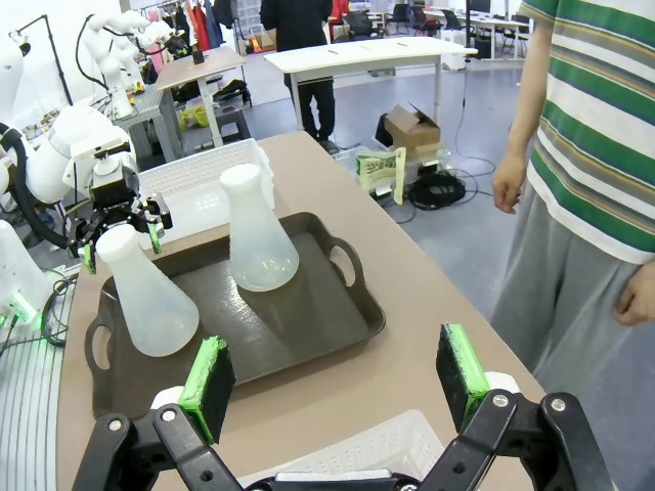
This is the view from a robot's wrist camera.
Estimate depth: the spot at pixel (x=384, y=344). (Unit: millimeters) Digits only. 443
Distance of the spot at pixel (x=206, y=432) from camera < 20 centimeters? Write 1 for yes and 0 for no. 1
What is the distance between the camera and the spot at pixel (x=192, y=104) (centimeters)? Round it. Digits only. 419
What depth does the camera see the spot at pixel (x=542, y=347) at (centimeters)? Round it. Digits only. 72
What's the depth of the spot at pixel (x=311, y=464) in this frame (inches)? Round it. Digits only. 11
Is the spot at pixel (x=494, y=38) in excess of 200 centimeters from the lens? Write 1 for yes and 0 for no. 1
